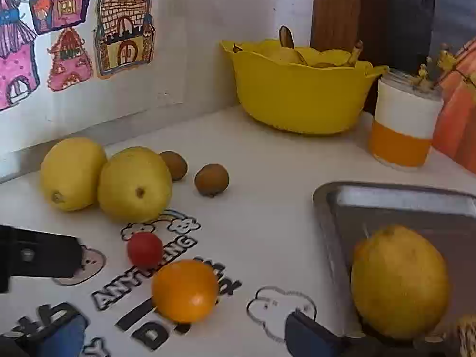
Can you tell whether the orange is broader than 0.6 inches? yes
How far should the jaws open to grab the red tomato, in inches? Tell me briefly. In reality, the red tomato is 0.9 inches wide.
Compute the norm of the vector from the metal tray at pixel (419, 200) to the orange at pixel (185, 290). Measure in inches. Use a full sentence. The estimated distance from the orange to the metal tray is 9.6 inches.
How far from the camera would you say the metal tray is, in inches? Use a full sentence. The camera is separated from the metal tray by 10.8 inches.
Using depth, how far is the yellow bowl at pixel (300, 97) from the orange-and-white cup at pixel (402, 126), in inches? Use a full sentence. Measured point to point, the yellow bowl and the orange-and-white cup are 4.7 inches apart.
